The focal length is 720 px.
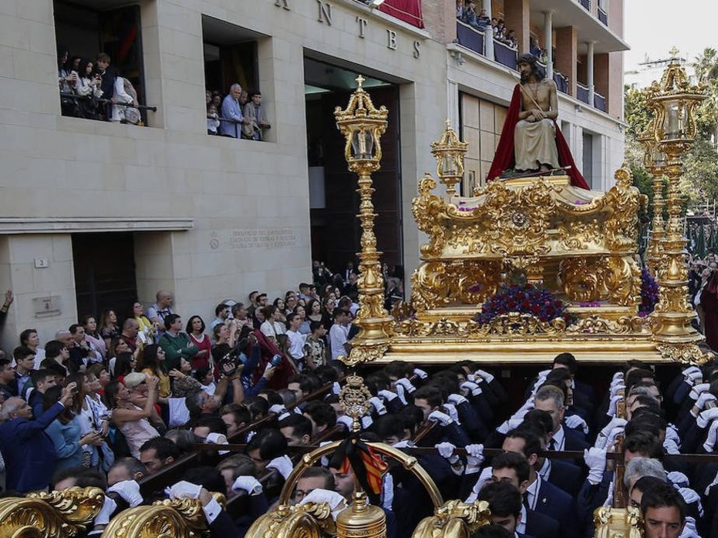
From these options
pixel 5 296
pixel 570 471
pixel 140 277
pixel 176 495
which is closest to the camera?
pixel 176 495

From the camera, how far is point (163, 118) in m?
12.2

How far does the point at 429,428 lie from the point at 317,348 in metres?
5.17

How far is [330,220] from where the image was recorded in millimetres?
19954

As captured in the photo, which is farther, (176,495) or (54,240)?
(54,240)

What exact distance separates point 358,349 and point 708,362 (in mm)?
4000

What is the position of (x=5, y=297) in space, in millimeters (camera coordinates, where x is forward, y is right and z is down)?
(9726, -4759, 380)

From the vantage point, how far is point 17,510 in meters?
2.70

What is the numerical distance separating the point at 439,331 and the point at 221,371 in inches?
110

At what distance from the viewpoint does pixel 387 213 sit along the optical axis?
19.6 metres

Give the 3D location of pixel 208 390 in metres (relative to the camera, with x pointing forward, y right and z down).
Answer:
(7.82, -1.63, 1.32)

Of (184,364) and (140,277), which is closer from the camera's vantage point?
(184,364)

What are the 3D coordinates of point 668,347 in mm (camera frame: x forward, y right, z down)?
(8041, 3450, 874)

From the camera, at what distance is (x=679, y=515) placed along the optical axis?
334cm

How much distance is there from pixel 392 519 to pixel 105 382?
13.6 feet

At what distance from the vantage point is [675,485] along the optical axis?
433 centimetres

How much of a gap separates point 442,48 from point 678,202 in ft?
44.3

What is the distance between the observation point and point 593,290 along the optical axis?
9.71 meters

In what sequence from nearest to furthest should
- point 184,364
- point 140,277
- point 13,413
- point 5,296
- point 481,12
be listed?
1. point 13,413
2. point 184,364
3. point 5,296
4. point 140,277
5. point 481,12

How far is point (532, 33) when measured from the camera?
2772 cm

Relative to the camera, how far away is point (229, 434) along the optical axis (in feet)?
18.7

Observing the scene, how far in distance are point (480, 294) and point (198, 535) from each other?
7324mm
